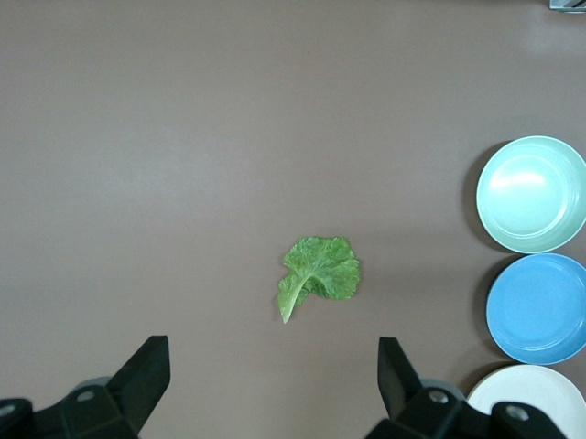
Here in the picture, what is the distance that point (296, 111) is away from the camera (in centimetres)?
60.5

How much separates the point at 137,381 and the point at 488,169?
62.8cm

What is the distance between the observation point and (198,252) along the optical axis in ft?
2.029

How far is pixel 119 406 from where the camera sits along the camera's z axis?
0.112 metres

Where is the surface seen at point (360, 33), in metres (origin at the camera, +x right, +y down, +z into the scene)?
(0.109, -0.323, 0.599)

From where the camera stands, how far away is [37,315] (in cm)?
62.1

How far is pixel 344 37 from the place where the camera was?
23.57 inches

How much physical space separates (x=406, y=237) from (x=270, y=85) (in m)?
0.352

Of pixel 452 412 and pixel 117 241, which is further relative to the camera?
pixel 117 241

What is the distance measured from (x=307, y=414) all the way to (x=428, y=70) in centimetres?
64.5

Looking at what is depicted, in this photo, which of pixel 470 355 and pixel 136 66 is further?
pixel 470 355

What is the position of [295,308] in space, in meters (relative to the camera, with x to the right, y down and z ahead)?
(-0.001, 0.151, 0.629)

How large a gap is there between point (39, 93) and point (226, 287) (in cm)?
45.7

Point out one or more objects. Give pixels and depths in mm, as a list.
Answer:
- lettuce (319, 274): 603 mm

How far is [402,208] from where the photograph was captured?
2.031 ft

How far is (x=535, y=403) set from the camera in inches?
25.04

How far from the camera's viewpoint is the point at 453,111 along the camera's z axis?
60.9 centimetres
